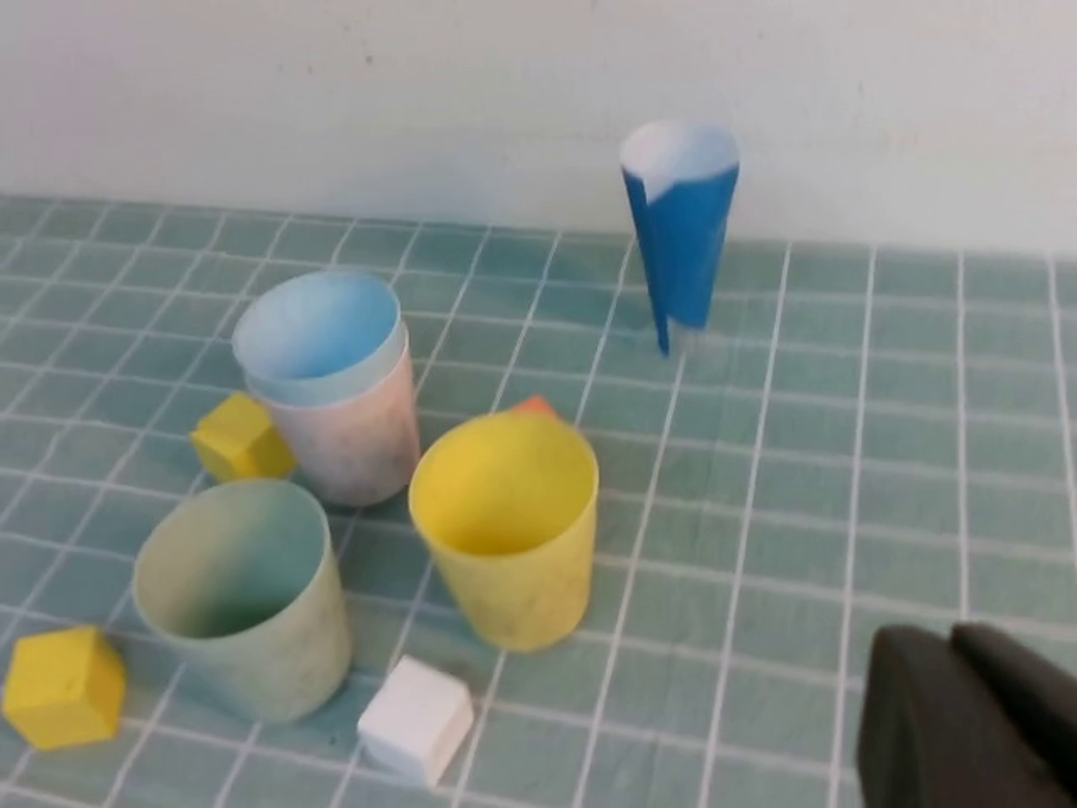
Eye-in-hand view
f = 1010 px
Q: How far should the jaws open to grab the yellow cup? (in inches) No need to be exact.
A: ~3 inches
Q: How long would the yellow cup be if I held it up to a ruler? (in inches) No need to be exact.
A: ~4 inches
